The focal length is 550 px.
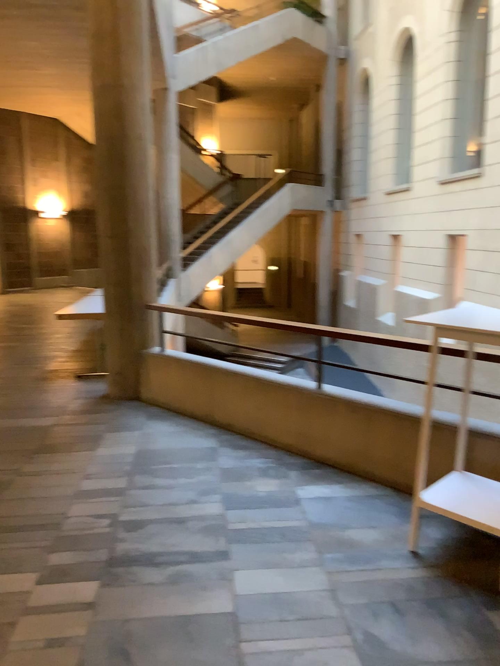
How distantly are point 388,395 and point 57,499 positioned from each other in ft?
6.95

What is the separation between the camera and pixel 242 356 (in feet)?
15.1

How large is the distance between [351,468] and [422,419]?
1.09 meters

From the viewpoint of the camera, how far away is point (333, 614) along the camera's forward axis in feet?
7.55

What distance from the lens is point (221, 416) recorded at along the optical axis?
4.43 meters

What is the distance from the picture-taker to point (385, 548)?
9.09 ft

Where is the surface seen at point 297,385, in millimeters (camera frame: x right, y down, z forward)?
(337, 418, 3891)

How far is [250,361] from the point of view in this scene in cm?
451

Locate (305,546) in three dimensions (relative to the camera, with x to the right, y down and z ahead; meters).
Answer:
(0.28, 1.11, 2.79)

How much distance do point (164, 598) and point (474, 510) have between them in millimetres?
1467

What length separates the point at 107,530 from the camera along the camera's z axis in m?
2.93

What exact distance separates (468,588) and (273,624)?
913mm

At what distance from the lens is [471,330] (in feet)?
7.94

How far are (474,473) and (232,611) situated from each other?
1564mm

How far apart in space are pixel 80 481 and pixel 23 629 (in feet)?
4.33

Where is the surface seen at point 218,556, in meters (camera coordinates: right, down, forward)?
(-0.15, 1.12, 2.69)

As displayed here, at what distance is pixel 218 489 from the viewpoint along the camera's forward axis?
3.40m

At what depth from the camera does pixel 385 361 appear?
3.54 metres
